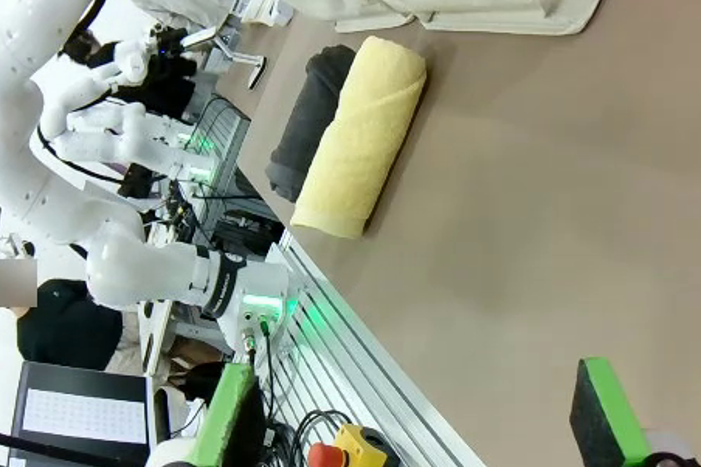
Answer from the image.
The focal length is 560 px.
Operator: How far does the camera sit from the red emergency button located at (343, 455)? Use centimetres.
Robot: 66 centimetres, roughly.
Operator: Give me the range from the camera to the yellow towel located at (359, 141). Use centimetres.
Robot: Maybe 57 centimetres.
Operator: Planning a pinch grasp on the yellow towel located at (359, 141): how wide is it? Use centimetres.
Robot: About 8 centimetres, judging by the image.
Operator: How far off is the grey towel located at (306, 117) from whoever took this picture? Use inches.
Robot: It's about 27 inches away.
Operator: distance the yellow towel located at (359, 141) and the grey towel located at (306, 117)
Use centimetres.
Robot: The distance is about 16 centimetres.
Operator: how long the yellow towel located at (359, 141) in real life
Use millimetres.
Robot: Approximately 210 millimetres.
